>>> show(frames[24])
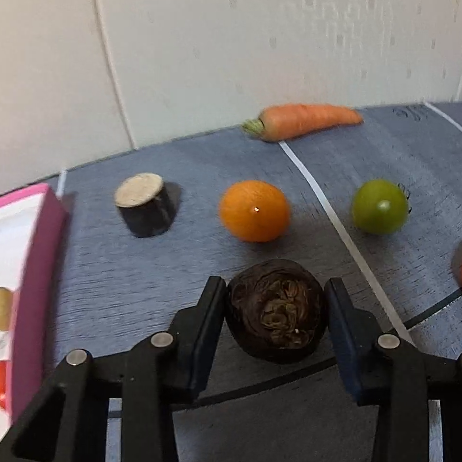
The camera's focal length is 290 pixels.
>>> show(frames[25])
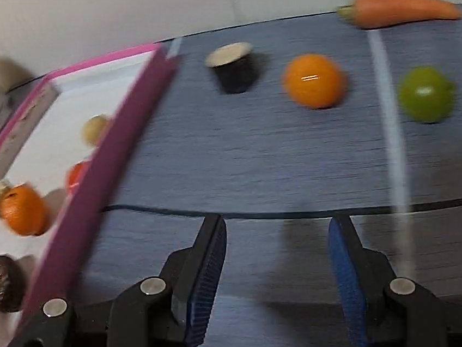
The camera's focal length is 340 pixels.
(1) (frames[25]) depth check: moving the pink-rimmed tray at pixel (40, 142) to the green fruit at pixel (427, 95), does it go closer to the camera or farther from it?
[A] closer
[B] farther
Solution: A
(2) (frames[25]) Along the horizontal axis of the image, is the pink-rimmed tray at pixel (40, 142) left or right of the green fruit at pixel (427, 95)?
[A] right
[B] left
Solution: B
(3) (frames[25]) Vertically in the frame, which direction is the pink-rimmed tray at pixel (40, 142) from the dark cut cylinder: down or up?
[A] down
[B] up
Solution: A
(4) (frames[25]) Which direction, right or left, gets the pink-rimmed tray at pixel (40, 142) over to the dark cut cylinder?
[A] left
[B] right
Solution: B
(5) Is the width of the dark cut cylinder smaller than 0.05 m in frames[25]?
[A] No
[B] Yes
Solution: B
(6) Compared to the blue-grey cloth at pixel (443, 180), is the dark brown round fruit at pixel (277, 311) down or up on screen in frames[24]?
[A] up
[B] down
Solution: B
